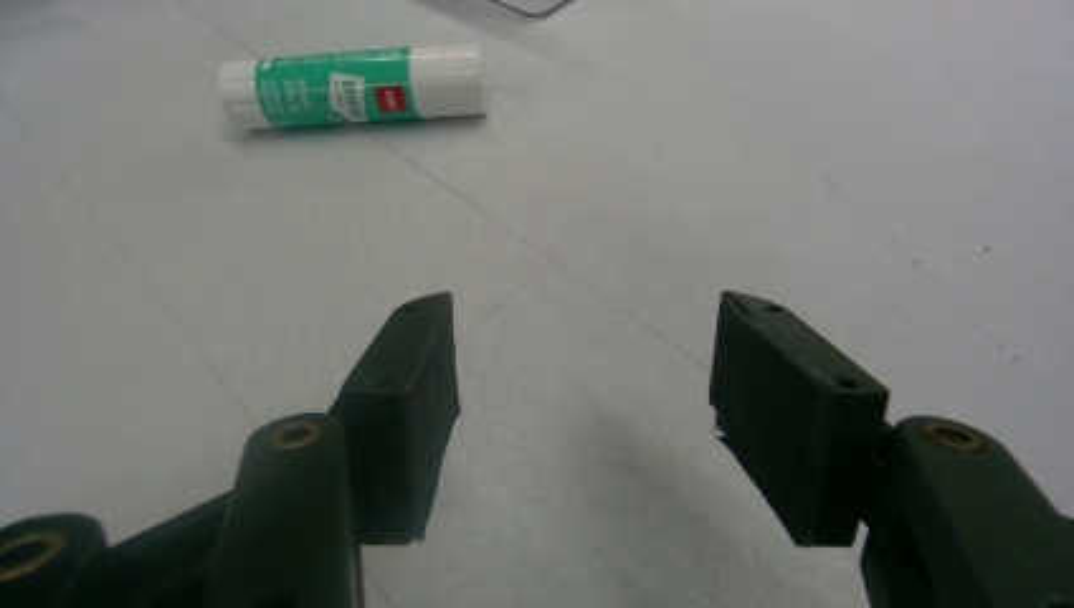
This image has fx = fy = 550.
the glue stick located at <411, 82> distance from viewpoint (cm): 19.7
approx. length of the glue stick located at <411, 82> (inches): 3.7
